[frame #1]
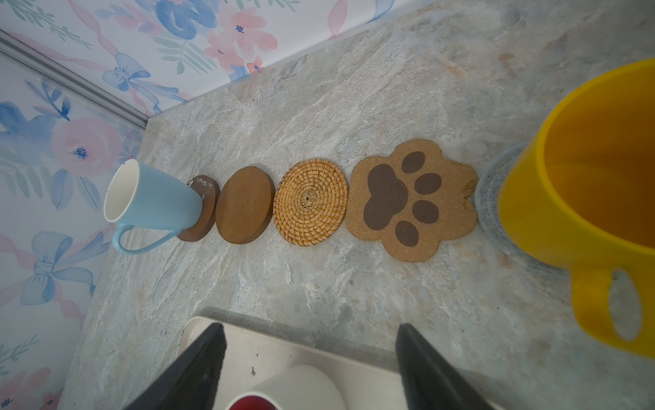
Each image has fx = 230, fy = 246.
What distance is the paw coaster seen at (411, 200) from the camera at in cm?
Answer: 22.7 cm.
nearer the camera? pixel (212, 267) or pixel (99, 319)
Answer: Pixel (212, 267).
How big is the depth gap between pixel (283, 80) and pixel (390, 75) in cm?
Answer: 9.9 cm.
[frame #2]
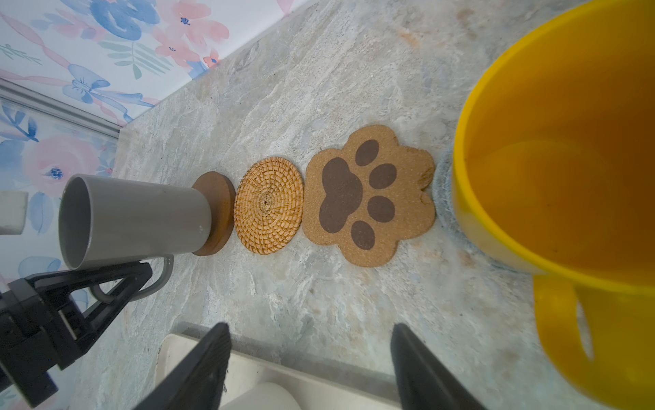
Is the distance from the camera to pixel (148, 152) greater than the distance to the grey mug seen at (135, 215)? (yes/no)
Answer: Yes.
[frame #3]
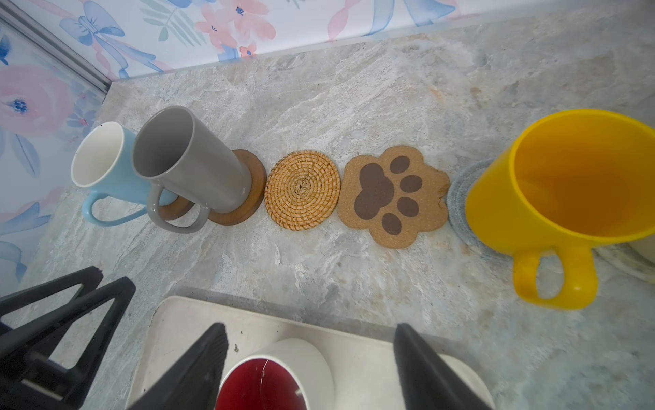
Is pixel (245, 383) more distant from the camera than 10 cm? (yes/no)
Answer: Yes.
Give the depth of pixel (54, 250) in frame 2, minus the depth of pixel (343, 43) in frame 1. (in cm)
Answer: 19.3 cm.
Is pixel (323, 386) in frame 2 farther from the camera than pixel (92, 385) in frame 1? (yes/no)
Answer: No.
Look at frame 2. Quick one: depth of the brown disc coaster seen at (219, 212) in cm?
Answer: 29.9 cm.
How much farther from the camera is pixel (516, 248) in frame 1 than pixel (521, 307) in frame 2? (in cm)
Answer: 3.7 cm.
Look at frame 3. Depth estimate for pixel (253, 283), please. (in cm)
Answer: 29.3 cm.
